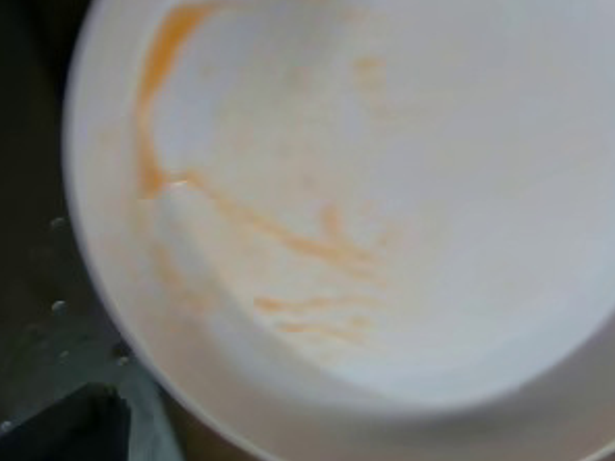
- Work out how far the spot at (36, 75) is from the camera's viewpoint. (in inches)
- 9.4 inches
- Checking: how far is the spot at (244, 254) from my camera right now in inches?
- 9.0 inches
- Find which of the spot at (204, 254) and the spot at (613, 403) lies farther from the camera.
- The spot at (204, 254)
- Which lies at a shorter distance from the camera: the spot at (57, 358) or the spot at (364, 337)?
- The spot at (364, 337)
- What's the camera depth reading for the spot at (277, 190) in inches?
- 8.6 inches
